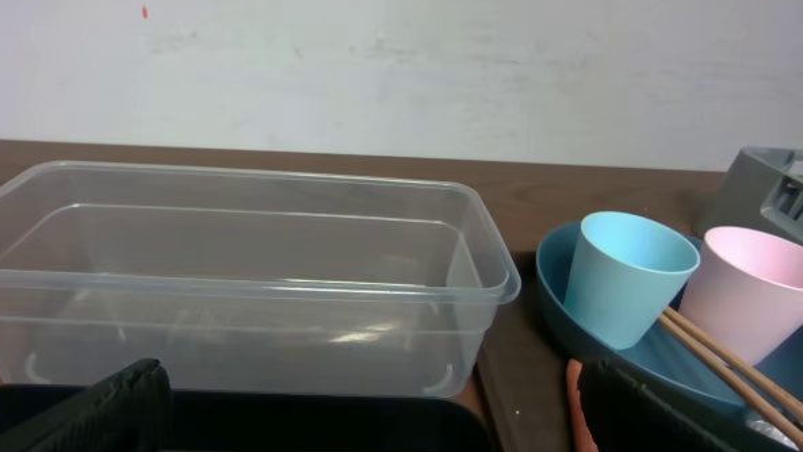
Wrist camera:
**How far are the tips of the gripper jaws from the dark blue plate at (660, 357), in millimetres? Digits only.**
320

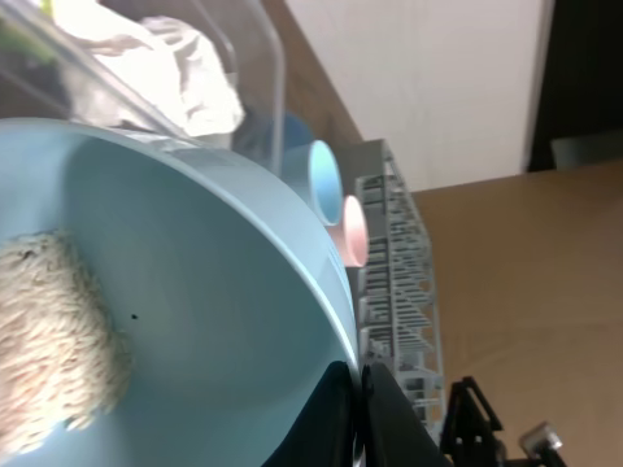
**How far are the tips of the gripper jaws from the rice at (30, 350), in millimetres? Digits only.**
99

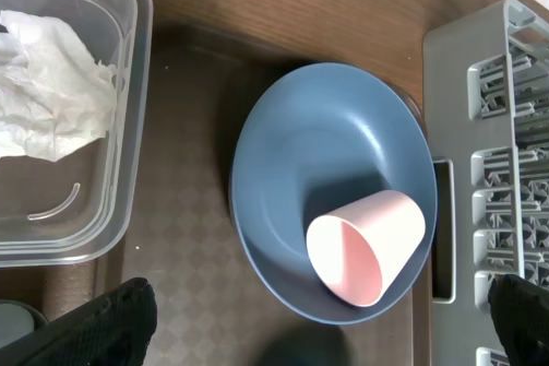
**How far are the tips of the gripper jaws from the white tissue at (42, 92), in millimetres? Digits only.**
160

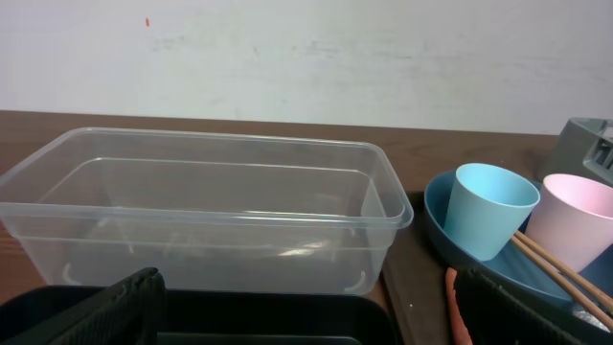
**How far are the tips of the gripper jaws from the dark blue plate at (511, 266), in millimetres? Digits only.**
320

